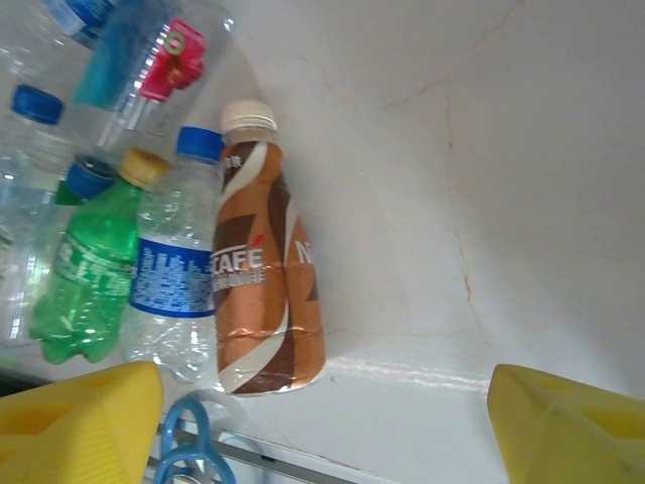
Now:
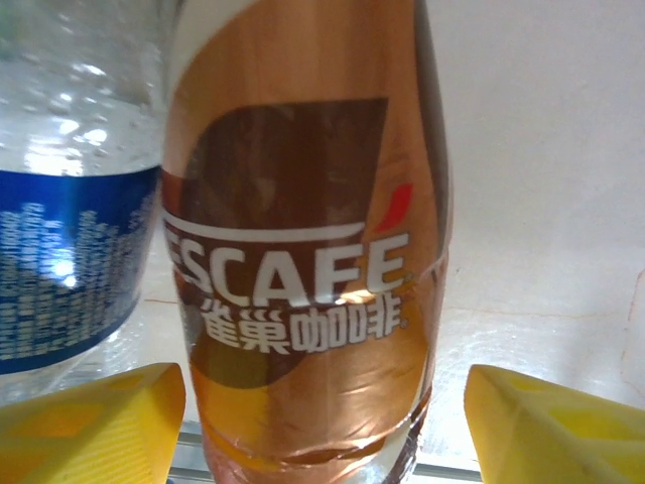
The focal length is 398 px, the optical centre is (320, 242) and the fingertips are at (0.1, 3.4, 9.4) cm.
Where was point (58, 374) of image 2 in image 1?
[177, 325]
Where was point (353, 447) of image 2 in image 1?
[253, 333]
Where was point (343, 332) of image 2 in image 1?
[243, 280]
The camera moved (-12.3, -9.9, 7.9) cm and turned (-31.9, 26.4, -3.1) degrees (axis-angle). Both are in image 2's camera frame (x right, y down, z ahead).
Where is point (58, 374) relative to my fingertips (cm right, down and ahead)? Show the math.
Same point in image 1: (177, 325)
Lens distortion: small
Corrected for the turn = (177, 325) rotated by (31.9, -26.4, 3.1) degrees = (-117, 61)
Disparity in y = 61 - 374 = -313 px
Pixels from centre = 61 - 242 = -181 px
Depth = (focal length * move down - pixels from centre * move ahead) / disparity = (398 * (-9.9) - (-181) * 7.9) / (-313) = (-3940.2 - (-1429.9)) / (-313) = -2510.3 / (-313) = 8.0 cm
Right of the camera = (x - centre x) * depth / focal length = (58 - 320) * 8.0 / 398 = -5.3 cm
Down from the camera = (y - centre y) * depth / focal length = (374 - 242) * 8.0 / 398 = 2.7 cm
Offset = (right, down, depth) - fingertips = (-5.3, 2.7, 8.0) - (0.1, 3.4, 9.4) = (-5.4, -0.7, -1.4) cm
Would the fingertips close on that exact spot? no
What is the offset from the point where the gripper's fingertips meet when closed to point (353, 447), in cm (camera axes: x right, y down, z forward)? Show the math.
Same point in image 1: (253, 333)
Lens distortion: small
Corrected for the turn = (253, 333) rotated by (31.9, -26.4, 3.1) degrees = (19, 84)
Disparity in y = 84 - 447 = -363 px
Pixels from centre = 84 - 242 = -158 px
Depth = (focal length * move down - pixels from centre * move ahead) / disparity = (398 * (-9.9) - (-158) * 7.9) / (-363) = (-3940.2 - (-1248.2)) / (-363) = -2692 / (-363) = 7.4 cm
Right of the camera = (x - centre x) * depth / focal length = (353 - 320) * 7.4 / 398 = 0.6 cm
Down from the camera = (y - centre y) * depth / focal length = (447 - 242) * 7.4 / 398 = 3.8 cm
Offset = (right, down, depth) - fingertips = (0.6, 3.8, 7.4) - (0.1, 3.4, 9.4) = (0.5, 0.4, -2.0) cm
Would the fingertips close on that exact spot? yes
